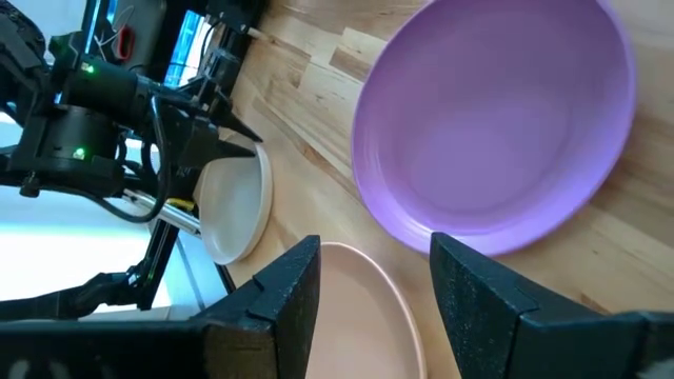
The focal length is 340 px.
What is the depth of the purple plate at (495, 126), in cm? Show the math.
Physical size: about 19.3 cm
Opposite edges: (353, 128), (629, 128)
Size in the image = 629 - 353 = 276 px
Distance from the camera = focal length * physical size / size in the image = 340 * 19.3 / 276 = 23.8 cm
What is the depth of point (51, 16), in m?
2.36
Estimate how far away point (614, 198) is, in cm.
18.8
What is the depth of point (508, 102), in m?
0.23
